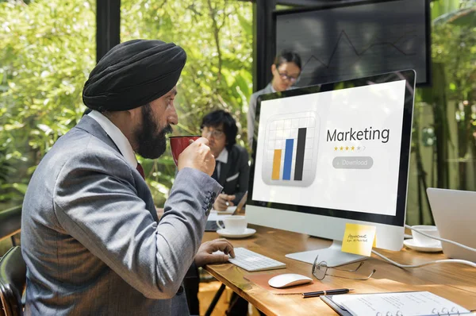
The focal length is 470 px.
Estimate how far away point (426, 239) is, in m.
1.511
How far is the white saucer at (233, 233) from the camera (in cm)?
173.0
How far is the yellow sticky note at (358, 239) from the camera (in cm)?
125.0
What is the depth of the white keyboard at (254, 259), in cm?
133.3
